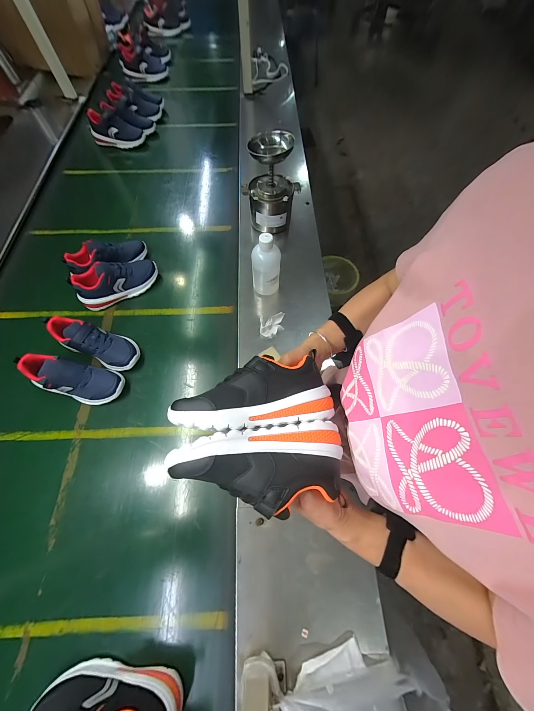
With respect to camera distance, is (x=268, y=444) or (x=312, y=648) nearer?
(x=268, y=444)

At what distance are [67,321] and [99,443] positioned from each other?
324mm

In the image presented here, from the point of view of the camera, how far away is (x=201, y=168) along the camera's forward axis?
1090mm

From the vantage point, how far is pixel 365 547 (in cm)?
32.4

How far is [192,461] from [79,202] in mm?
1298

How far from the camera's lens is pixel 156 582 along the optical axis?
50.3 centimetres

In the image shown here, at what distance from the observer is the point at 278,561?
486mm

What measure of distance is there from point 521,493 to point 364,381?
0.167 m

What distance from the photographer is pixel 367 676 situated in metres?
0.412

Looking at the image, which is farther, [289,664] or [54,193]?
[54,193]

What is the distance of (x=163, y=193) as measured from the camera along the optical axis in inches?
40.28

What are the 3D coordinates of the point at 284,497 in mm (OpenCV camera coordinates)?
(20, 167, 295)

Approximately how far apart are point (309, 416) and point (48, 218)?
1346mm

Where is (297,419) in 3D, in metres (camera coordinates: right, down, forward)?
(0.041, 0.086, 0.337)

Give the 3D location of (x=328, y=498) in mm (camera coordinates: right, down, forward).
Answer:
(77, 177, 310)

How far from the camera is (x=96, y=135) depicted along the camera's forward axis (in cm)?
110.7

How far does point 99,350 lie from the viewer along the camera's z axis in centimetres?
63.6

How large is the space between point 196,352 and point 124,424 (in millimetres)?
254

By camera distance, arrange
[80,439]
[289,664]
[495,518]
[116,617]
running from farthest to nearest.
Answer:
[80,439] → [116,617] → [289,664] → [495,518]

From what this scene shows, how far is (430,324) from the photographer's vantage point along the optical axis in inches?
9.83

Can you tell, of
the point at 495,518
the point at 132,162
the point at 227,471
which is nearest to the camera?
the point at 495,518

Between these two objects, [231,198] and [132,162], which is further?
[132,162]

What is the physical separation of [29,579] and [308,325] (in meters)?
0.838
